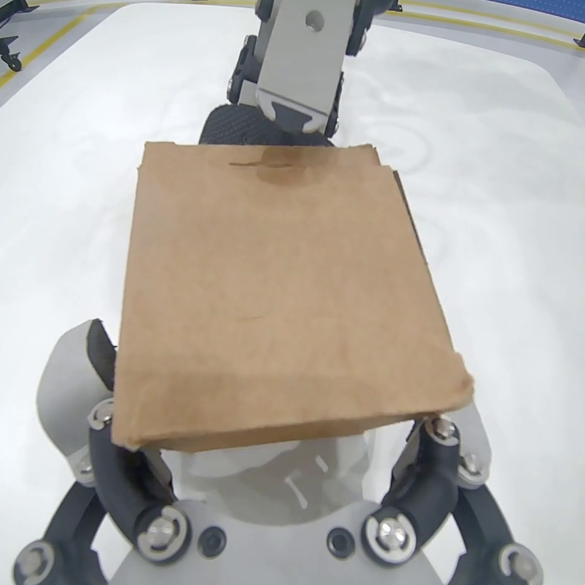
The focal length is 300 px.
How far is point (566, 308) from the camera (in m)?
0.183
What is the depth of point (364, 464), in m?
0.134
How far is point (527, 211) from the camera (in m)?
0.223
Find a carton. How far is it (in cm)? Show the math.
Location: (273, 290)
Edges: (124, 296), (438, 300)
Size in pixels = sqrt((438 - 124)^2 + (300 - 296)^2) = 314 px
Real size: about 8.5 cm
Distance from the camera = focal length * real size / size in pixels = 300 * 8.5 / 314 = 8.1 cm
